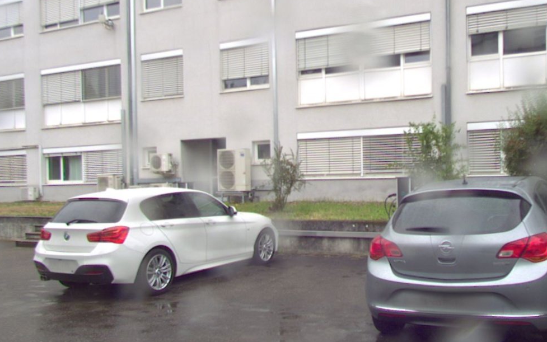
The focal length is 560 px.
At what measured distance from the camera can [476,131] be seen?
14.9m

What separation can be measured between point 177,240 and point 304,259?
310 cm

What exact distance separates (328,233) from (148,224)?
427 cm

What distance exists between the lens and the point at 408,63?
1579cm

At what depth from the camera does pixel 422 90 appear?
1560 cm

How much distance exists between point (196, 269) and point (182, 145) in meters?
11.9

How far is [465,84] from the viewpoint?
1485cm

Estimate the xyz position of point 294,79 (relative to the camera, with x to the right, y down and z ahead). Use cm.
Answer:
(68, -279, 1749)

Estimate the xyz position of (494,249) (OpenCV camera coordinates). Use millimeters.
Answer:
(1754, 606, 4292)

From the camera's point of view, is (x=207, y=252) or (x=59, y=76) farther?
(x=59, y=76)

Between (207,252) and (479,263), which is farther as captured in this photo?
(207,252)

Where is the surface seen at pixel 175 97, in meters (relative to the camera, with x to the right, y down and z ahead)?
(-3.41, -2.51, 20.01)

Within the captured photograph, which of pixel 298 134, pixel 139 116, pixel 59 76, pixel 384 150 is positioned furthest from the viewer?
pixel 59 76

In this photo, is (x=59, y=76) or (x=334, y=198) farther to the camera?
(x=59, y=76)

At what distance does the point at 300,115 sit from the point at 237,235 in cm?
876

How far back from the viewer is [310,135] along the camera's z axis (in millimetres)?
17169

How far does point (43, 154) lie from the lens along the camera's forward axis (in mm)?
23184

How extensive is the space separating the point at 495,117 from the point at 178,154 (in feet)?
34.8

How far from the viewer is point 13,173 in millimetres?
24180

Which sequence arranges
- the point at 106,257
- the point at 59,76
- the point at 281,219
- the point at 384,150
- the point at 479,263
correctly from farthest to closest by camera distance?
the point at 59,76
the point at 384,150
the point at 281,219
the point at 106,257
the point at 479,263

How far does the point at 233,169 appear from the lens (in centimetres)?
1787

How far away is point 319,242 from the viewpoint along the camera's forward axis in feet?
36.1

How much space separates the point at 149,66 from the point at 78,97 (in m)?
3.63
